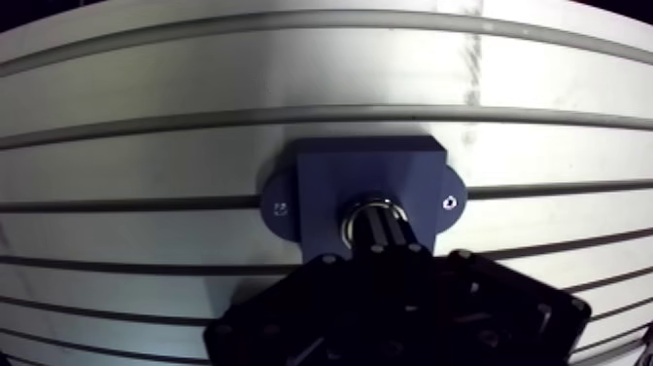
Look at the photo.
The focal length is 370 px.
Between the bearing located at x=361, y=208 and the point at x=213, y=248, the nearer to the camera turns out to be the bearing located at x=361, y=208.
In this image, the depth of the slotted aluminium table located at x=194, y=77 is roughly 18.3 cm.
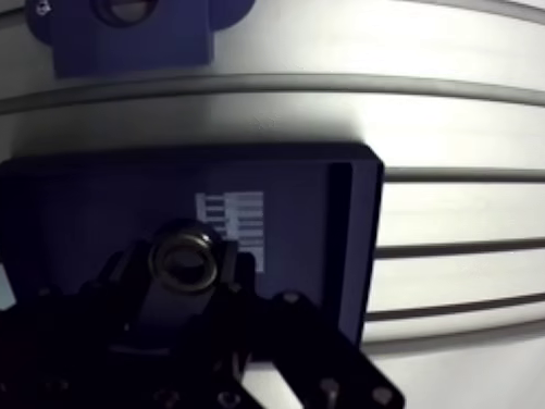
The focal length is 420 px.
Between the point at x=389, y=122 and the blue housing located at x=132, y=45, the nearer to the camera turns out to be the blue housing located at x=132, y=45.
In this image, the depth of the point at x=382, y=93 is roughly 20.9 cm.
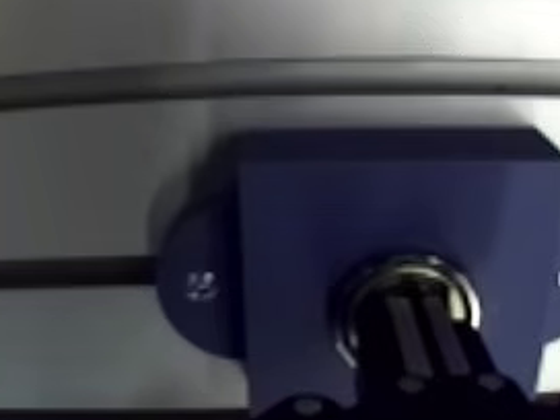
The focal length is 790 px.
In this image, the depth of the small screw located at x=204, y=287 is roughly 19.6 cm.
